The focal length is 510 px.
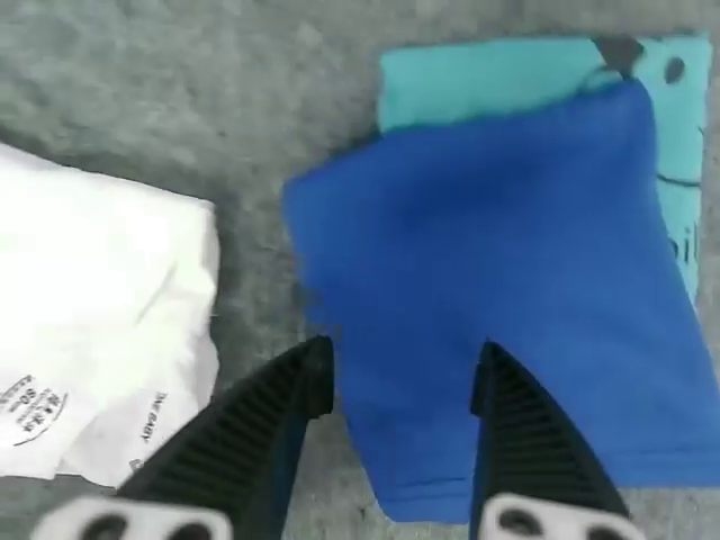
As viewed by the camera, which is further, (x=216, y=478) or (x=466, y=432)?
(x=466, y=432)

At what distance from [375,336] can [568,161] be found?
0.10m

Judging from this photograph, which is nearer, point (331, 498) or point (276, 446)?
point (276, 446)

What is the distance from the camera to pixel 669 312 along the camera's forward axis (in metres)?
0.20

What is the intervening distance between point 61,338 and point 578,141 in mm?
213

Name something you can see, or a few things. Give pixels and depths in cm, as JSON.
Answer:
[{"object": "blue shirt", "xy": [494, 248], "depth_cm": 19.3}, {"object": "teal shirt", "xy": [473, 74], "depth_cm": 20.0}]

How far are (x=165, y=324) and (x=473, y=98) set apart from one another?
5.85 inches

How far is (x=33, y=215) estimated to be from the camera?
18.4cm

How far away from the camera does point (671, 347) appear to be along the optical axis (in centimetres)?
20.2

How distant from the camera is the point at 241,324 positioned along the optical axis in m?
0.22

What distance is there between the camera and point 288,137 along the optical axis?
8.50 inches

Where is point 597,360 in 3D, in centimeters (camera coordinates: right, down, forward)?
(8.9, 3.5, 19.9)

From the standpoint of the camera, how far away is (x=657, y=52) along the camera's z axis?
0.719 feet

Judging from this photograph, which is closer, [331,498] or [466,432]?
[466,432]

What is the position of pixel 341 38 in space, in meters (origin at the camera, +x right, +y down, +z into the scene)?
(-0.012, -0.098, 0.214)

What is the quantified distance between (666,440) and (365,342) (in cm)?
12.6

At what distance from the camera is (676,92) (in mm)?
223

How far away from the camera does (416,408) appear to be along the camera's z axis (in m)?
0.20
